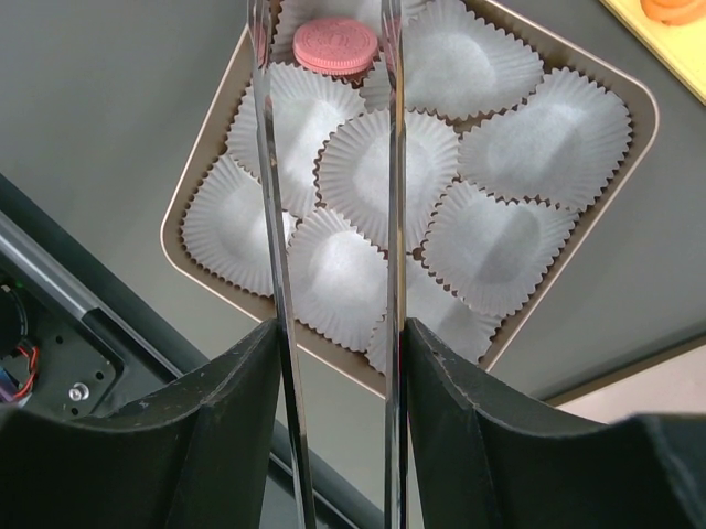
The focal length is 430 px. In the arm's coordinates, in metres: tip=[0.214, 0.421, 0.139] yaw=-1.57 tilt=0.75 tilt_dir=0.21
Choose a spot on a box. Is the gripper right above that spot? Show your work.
Box: at (557, 52)
Where the gripper would land: (377, 280)
Offset right in the image ≈ 0.083 m
Offset up in the image ≈ 0.113 m
Image right, in the arm's axes = (cos(yaw), sin(yaw)) = (cos(-1.57), sin(-1.57)) = (0.001, -1.000)
Image up, in the arm's axes = (-sin(yaw), cos(yaw)) = (1.000, 0.001)
Move = offset right × image right + offset up × image up = 0.083 × (0.001, -1.000) + 0.113 × (1.000, 0.001) = (0.113, -0.083) m
Goal = tip + move = (0.214, 0.421) + (0.113, -0.083) = (0.327, 0.338) m
Length of the move = √(0.113² + (-0.083)²) = 0.140 m
Lined up (within 0.02 m)? 0.140 ≥ 0.02, so no
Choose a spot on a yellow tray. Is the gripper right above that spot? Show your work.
Yellow tray: at (677, 44)
Where the gripper would land: (377, 280)
Offset right in the image ≈ 0.147 m
Offset up in the image ≈ 0.123 m
Image right, in the arm's axes = (cos(yaw), sin(yaw)) = (cos(-1.57), sin(-1.57)) = (0.001, -1.000)
Image up, in the arm's axes = (-sin(yaw), cos(yaw)) = (1.000, 0.001)
Move = offset right × image right + offset up × image up = 0.147 × (0.001, -1.000) + 0.123 × (1.000, 0.001) = (0.123, -0.147) m
Goal = tip + move = (0.214, 0.421) + (0.123, -0.147) = (0.337, 0.274) m
Length of the move = √(0.123² + (-0.147)²) = 0.192 m
Lined up (within 0.02 m)? 0.192 ≥ 0.02, so no
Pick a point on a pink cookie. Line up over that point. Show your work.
Pink cookie: at (334, 46)
Where the gripper would land: (377, 280)
Offset right in the image ≈ -0.022 m
Offset up in the image ≈ 0.121 m
Image right, in the arm's axes = (cos(yaw), sin(yaw)) = (cos(-1.57), sin(-1.57)) = (0.001, -1.000)
Image up, in the arm's axes = (-sin(yaw), cos(yaw)) = (1.000, 0.001)
Move = offset right × image right + offset up × image up = -0.022 × (0.001, -1.000) + 0.121 × (1.000, 0.001) = (0.121, 0.022) m
Goal = tip + move = (0.214, 0.421) + (0.121, 0.022) = (0.335, 0.443) m
Length of the move = √(0.121² + 0.022²) = 0.123 m
Lined up before the move (within 0.02 m)? 0.123 ≥ 0.02, so no
